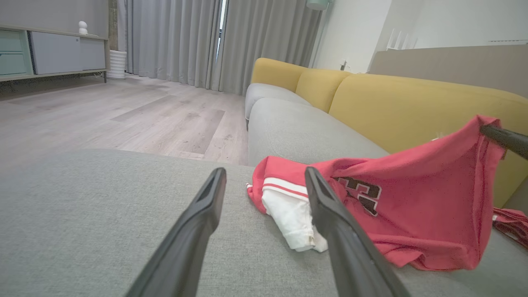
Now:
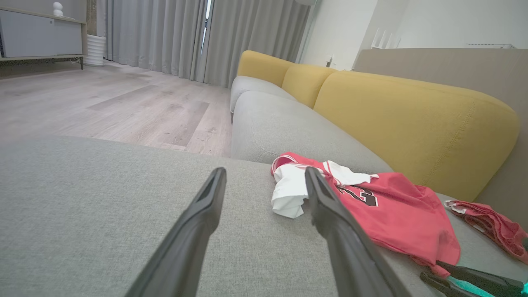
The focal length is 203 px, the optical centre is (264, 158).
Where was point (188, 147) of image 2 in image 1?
[206, 155]
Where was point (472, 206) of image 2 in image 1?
[504, 212]
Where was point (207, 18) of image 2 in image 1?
[221, 28]
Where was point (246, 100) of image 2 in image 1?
[261, 107]
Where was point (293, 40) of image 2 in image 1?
[306, 45]
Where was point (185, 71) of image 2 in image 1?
[201, 81]
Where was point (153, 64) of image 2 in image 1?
[170, 75]
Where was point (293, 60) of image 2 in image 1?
[307, 65]
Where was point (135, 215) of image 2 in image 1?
[167, 225]
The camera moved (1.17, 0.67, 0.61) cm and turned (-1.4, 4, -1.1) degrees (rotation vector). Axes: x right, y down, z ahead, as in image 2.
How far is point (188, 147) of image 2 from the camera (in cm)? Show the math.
Match in image 1: (206, 155)
Lens distortion: small
Without the rotation = (206, 155) rotated by (1.4, -4, 1.1) degrees = (190, 149)
Shift in x = 190 - 188 = 2 px, too small to triangulate
Depth: about 117.2 cm
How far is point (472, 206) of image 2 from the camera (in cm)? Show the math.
Match in image 1: (504, 212)
Lens distortion: too large to triangulate
Depth: about 39.1 cm
